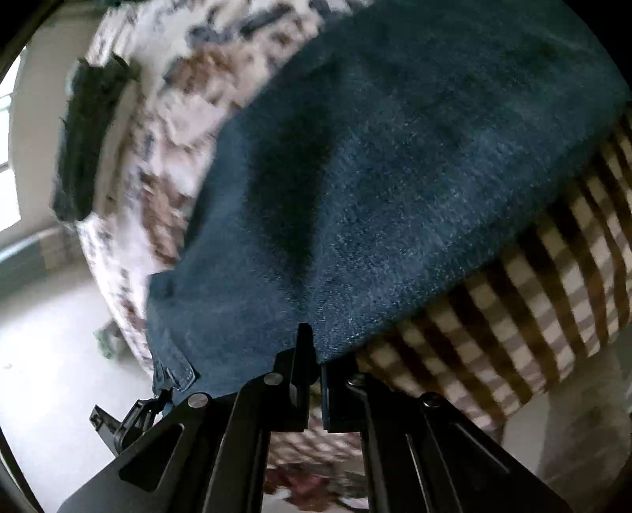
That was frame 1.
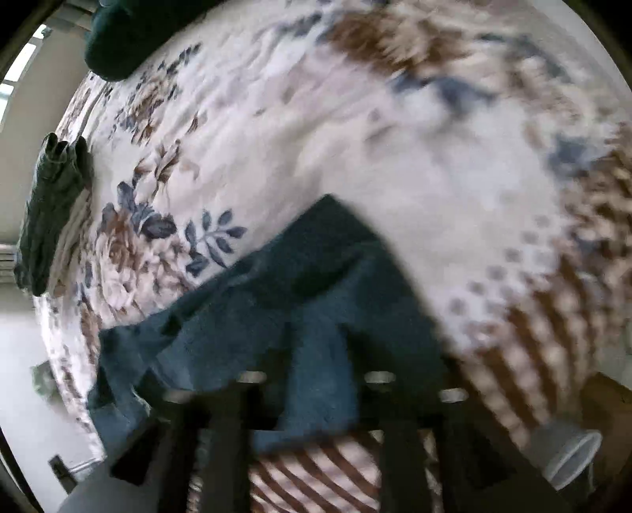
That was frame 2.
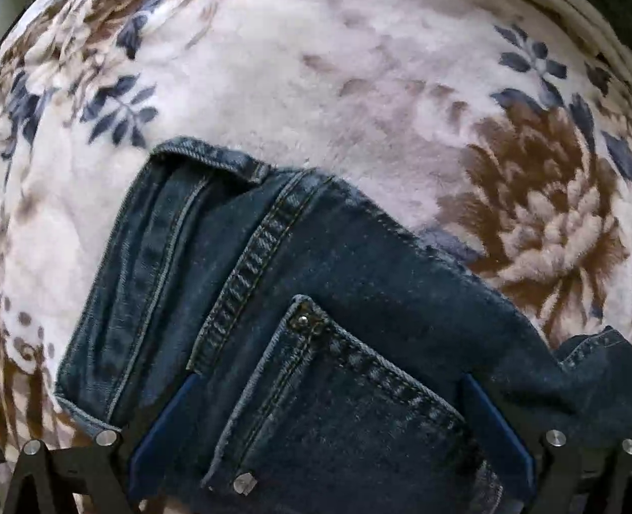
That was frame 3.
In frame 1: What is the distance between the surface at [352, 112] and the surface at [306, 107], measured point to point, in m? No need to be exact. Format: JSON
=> {"value_m": 0.03}
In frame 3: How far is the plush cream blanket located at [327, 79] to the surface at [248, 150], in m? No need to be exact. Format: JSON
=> {"value_m": 0.07}
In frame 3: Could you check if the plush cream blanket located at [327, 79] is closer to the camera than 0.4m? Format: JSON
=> {"value": true}
